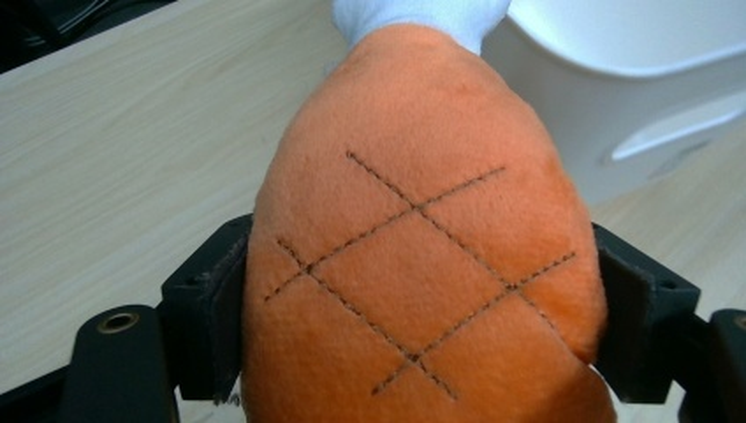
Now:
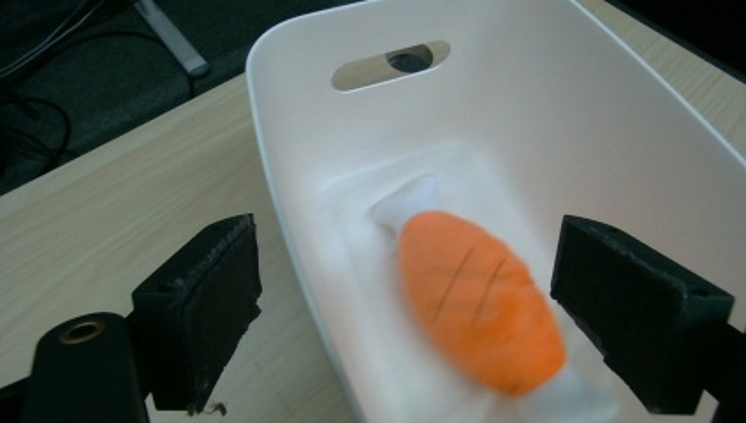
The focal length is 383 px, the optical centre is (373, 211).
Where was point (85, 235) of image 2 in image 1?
[173, 59]
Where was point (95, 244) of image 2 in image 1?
[183, 65]
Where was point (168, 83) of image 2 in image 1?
hidden
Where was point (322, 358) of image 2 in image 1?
hidden
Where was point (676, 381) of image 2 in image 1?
on the gripper
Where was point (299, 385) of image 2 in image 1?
hidden
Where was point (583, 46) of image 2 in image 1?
out of view
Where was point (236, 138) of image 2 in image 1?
out of view
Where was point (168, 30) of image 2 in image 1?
out of view
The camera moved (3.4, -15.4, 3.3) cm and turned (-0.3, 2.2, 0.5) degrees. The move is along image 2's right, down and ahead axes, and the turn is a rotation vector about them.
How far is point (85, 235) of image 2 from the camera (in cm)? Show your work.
Match in image 1: (173, 59)
Lens distortion: small
Without the rotation = (173, 59) rotated by (0.3, -2.2, -0.5) degrees = (152, 55)
Shift in y = 55 − 235 = -180 px
Pixels from centre = 55 − 211 = -156 px
Depth = (focal length × move down − pixels from centre × move ahead) ÷ shift = (383 × (-15.4) − (-156) × 3.3) ÷ (-180) = (-5898.2 − (-514.8)) ÷ (-180) = -5383.4 ÷ (-180) = 29.9 cm
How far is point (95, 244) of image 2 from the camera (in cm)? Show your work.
Match in image 1: (183, 65)
Lens distortion: small
Without the rotation = (183, 65) rotated by (0.3, -2.2, -0.5) degrees = (163, 61)
Shift in y = 61 − 244 = -183 px
Pixels from centre = 61 − 211 = -150 px
Depth = (focal length × move down − pixels from centre × move ahead) ÷ shift = (383 × (-15.4) − (-150) × 3.3) ÷ (-183) = (-5898.2 − (-495)) ÷ (-183) = -5403.2 ÷ (-183) = 29.5 cm
